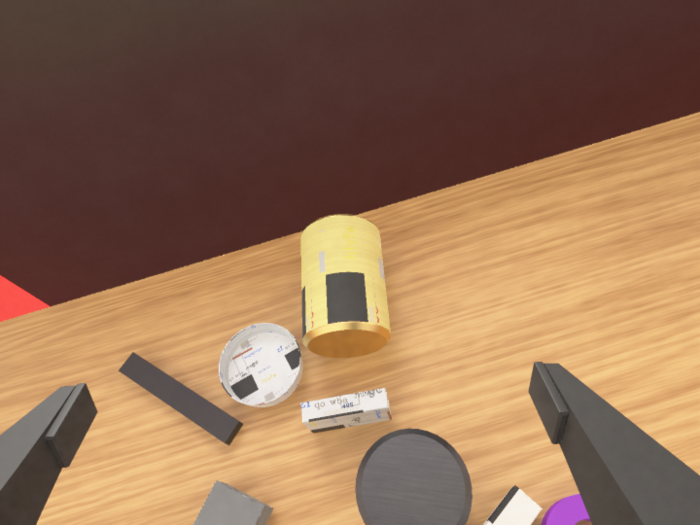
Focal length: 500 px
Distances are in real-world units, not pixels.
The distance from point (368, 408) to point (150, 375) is 20.9 centimeters.
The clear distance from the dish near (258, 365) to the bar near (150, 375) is 1.3 centimeters.
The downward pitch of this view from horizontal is 60°.
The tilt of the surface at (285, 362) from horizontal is 0°.
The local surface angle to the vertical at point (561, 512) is 90°.
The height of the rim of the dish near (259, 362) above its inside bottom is 1.6 centimeters.
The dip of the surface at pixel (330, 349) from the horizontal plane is 90°.
